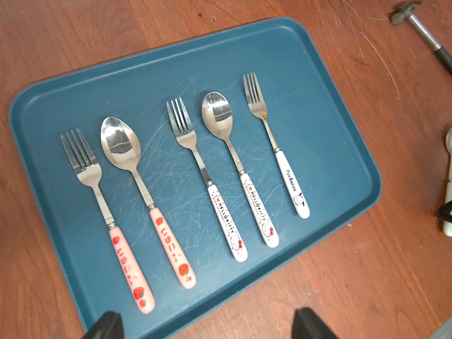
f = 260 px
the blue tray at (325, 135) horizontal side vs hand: right
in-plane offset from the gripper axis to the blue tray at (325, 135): 15.5 centimetres to the right and 2.9 centimetres down
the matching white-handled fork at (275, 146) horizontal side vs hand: right
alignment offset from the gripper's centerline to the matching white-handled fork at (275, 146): 8.0 centimetres to the right and 3.1 centimetres down
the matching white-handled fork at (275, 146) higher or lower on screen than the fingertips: higher
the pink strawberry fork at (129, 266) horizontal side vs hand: left
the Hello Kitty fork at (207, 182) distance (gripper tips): 19.4 centimetres
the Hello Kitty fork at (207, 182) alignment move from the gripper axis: 0.4 centimetres to the left and 5.3 centimetres down
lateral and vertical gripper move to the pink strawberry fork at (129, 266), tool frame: 7.8 centimetres to the left and 9.9 centimetres down
